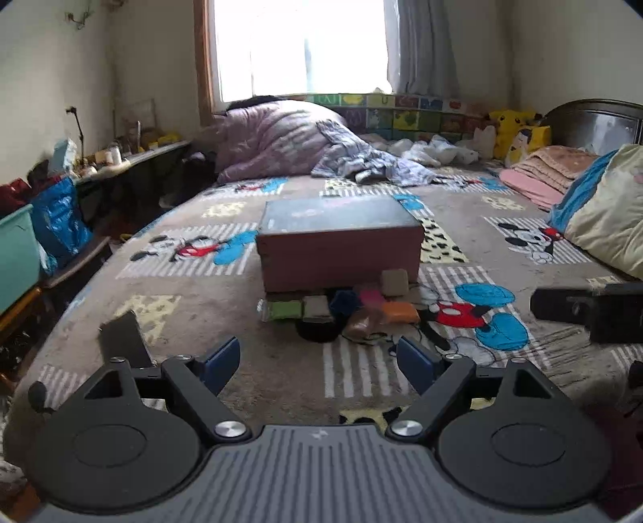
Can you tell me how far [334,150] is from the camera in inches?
53.27

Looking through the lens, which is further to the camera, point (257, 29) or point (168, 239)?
point (257, 29)

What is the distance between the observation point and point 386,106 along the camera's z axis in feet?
5.603

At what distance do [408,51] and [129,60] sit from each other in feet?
6.570

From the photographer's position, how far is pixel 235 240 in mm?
746

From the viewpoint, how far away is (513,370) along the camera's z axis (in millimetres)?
79

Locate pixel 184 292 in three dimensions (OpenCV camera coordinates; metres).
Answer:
(-0.263, 0.047, 0.546)

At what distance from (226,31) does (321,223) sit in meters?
1.978

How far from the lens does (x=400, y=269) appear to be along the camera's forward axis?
1.651 feet

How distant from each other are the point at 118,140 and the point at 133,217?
0.604 meters

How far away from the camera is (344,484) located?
0.045 m

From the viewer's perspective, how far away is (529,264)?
57.3 centimetres

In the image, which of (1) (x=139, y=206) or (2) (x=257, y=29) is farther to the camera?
(1) (x=139, y=206)

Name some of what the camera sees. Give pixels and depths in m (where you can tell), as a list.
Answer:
- dark flat phone-like slab (123, 340): 0.408 m
- pillow (607, 225)
- dark-topped red box (340, 246): 0.489 m

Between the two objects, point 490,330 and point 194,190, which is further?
point 194,190

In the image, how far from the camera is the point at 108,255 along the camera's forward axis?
1.185m

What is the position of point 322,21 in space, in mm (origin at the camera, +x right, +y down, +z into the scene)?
(24, -1642, 1505)

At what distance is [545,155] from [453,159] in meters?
0.599
